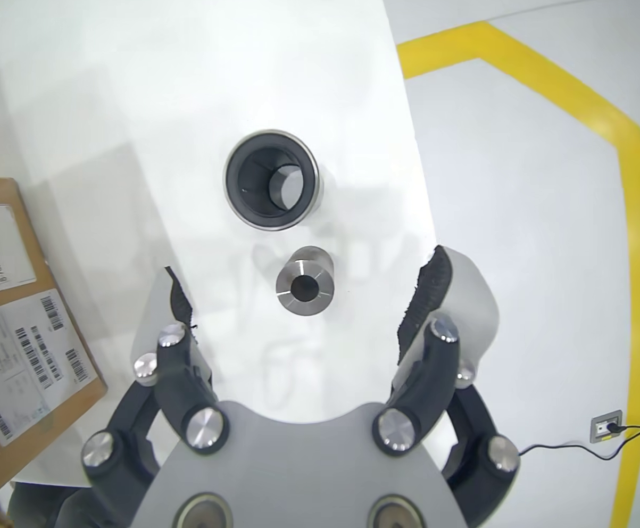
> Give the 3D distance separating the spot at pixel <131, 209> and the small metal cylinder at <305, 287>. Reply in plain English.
It comes to 6.9 inches.
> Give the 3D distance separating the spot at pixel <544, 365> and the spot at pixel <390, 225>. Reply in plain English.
It comes to 39.8 inches.
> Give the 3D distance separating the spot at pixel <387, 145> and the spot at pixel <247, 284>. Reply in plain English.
It comes to 6.2 inches.
